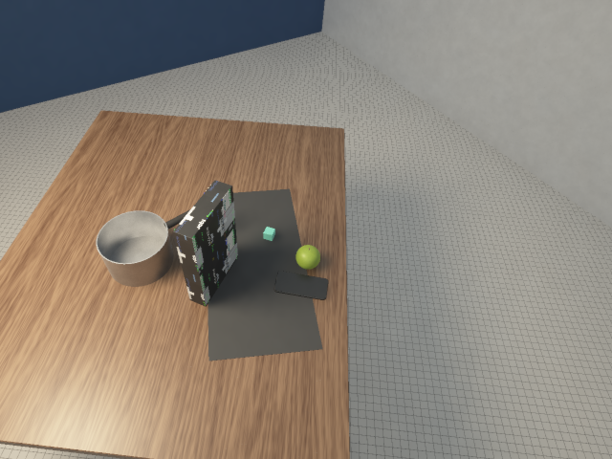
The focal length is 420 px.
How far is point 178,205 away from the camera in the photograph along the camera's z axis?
140.2 centimetres

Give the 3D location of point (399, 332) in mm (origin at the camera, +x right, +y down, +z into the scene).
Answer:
(467, 519, 2142)

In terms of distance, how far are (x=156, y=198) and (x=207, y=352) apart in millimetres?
613

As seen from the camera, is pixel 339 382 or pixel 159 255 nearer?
pixel 339 382

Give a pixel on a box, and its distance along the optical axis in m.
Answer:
[207, 242], 1.019 m

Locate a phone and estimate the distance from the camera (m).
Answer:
(301, 285), 1.216 m

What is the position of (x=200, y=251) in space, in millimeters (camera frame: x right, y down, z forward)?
(-257, 55, 993)

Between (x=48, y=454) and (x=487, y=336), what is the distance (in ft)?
6.80

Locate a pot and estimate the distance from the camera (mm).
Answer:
(137, 245), 1270 mm

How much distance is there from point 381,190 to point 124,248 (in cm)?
192.3

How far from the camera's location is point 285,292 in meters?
1.20

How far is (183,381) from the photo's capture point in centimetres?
101.1

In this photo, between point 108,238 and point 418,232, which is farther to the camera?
point 418,232

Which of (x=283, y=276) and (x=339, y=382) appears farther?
(x=283, y=276)

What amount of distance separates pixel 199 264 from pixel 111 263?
279 millimetres

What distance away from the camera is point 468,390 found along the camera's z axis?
1.98m

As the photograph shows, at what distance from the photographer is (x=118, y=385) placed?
3.242 feet

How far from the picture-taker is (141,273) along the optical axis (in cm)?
113.5

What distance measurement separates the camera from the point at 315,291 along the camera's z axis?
1207 millimetres

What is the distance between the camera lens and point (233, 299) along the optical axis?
46.23 inches
